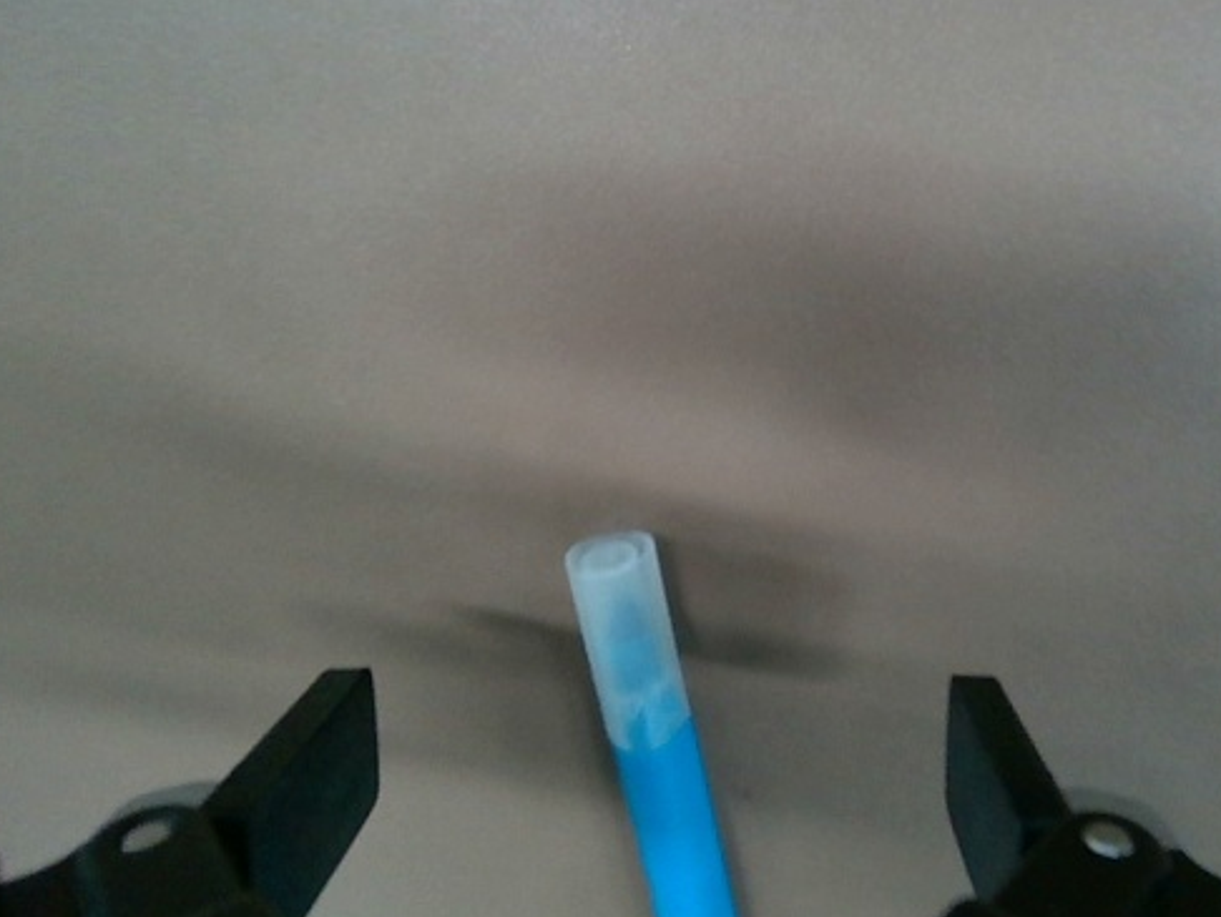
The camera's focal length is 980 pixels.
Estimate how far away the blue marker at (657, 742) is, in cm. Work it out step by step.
Real size ~ 1.4 cm
Opposite edges: (617, 751), (695, 734)
Size in pixels = sqrt((695 - 617)**2 + (751 - 734)**2) = 80 px
Distance from the camera = focal length * real size / size in pixels = 980 * 1.4 / 80 = 17.1 cm
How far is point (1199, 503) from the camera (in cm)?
16.2
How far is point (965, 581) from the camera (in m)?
0.167
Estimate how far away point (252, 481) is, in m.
0.163
